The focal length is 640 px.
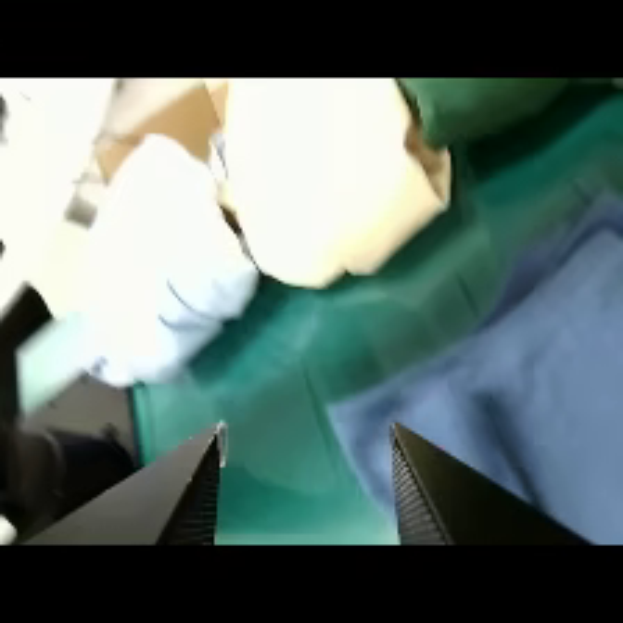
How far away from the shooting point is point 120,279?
49.1 centimetres

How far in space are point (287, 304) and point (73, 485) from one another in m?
0.21

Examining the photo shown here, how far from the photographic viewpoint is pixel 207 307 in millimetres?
459

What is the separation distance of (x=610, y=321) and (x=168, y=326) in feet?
0.95

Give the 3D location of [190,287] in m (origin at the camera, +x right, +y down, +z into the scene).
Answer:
(-0.057, -0.041, 0.451)

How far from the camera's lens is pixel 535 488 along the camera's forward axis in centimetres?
31.4

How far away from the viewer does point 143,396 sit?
53.9cm

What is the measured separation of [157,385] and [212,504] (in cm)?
38.4

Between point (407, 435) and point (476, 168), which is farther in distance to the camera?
point (476, 168)

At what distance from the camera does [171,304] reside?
0.46 m

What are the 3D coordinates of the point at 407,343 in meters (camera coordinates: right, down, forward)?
(0.083, -0.002, 0.384)

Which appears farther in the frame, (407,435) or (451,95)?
(451,95)

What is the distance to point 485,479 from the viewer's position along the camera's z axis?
5.26 inches

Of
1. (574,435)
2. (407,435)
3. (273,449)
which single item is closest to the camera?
(407,435)

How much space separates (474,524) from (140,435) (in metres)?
0.44

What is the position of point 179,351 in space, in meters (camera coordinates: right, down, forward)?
(-0.070, 0.004, 0.489)

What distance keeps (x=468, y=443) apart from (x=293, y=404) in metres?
0.13

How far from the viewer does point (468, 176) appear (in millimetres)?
388

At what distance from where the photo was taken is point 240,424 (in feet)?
1.50

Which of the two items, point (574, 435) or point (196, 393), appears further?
point (196, 393)

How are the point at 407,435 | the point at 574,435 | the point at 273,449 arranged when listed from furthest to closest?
the point at 273,449
the point at 574,435
the point at 407,435

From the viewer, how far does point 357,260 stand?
377mm

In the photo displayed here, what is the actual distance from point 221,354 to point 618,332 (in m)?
0.28
